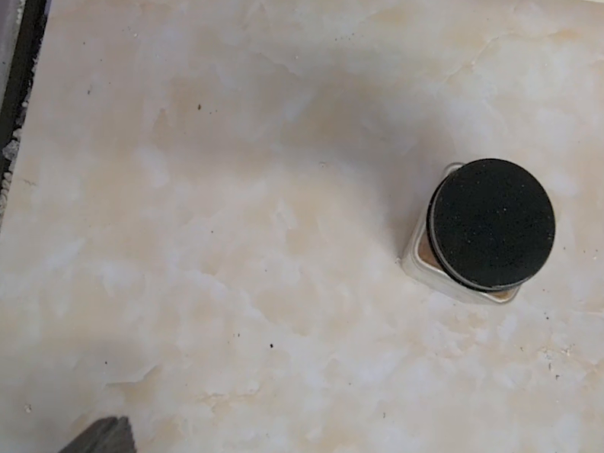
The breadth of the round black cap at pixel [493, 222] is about 4.3 cm.
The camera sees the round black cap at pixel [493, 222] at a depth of 17.3 cm.
